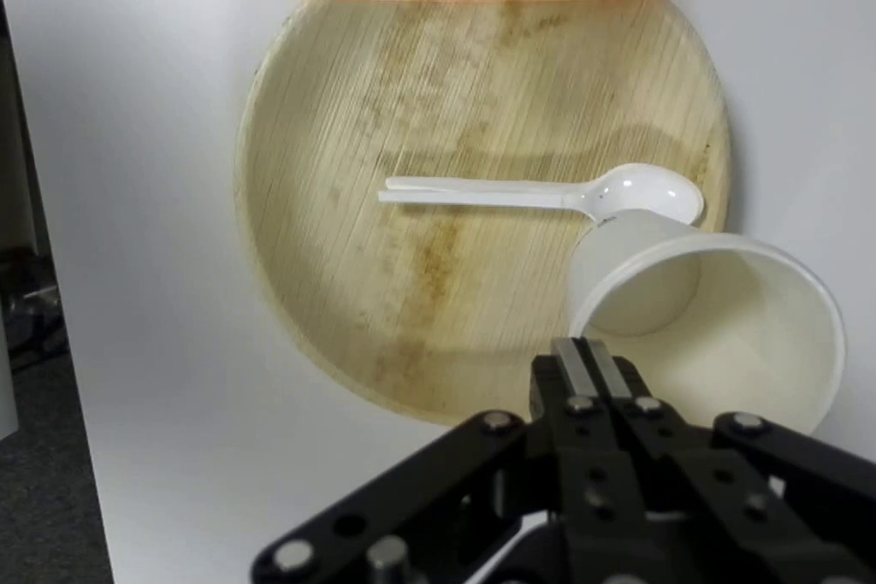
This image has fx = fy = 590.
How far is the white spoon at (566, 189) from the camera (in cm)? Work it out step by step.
Physical size ~ 16.2 cm
Edges: (386, 183), (702, 195)
Size in pixels = sqrt((702 - 386)**2 + (195 - 183)**2) = 316 px
Depth = focal length * physical size / size in pixels = 590 * 16.2 / 316 = 30.2 cm
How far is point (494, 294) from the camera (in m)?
0.337
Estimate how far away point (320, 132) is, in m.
0.300
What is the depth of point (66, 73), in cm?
33.0
